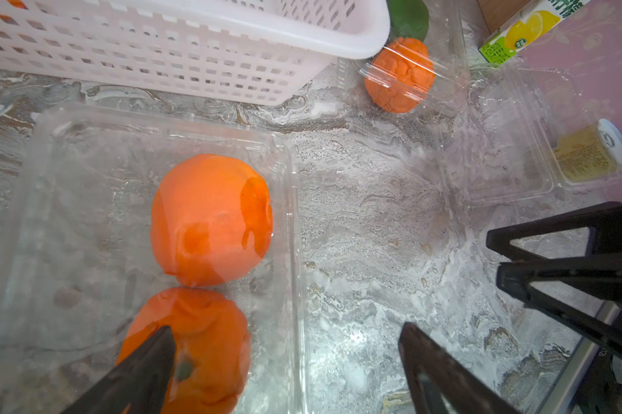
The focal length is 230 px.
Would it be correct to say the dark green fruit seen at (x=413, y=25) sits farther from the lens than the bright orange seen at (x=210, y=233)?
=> Yes
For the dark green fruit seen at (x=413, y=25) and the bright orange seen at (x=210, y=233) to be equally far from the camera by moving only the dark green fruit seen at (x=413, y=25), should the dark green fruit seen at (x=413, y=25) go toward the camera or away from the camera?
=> Toward the camera
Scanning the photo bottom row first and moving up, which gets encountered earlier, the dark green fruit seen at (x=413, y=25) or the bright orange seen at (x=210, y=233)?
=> The bright orange
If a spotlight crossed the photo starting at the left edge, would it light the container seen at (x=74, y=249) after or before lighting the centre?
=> Before
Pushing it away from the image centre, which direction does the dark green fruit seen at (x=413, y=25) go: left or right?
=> Right
